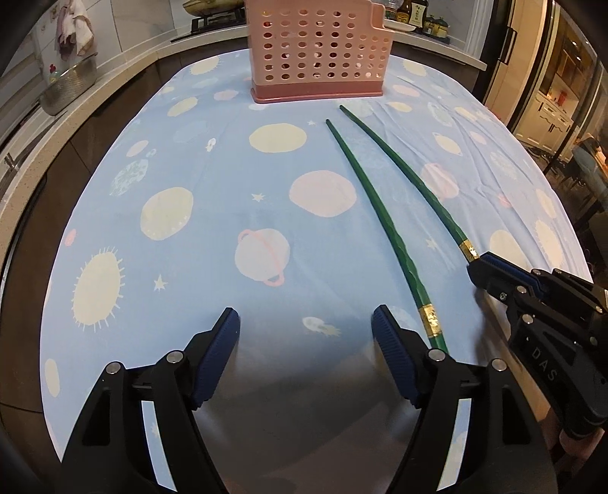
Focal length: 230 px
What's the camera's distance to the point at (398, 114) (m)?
Close to 0.241 meters.
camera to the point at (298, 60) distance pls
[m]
The point at (298, 60) sits about 0.206 meters away.
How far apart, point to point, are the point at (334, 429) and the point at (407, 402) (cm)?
Somewhere around 4.2 centimeters.
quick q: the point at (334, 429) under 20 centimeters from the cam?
Yes.
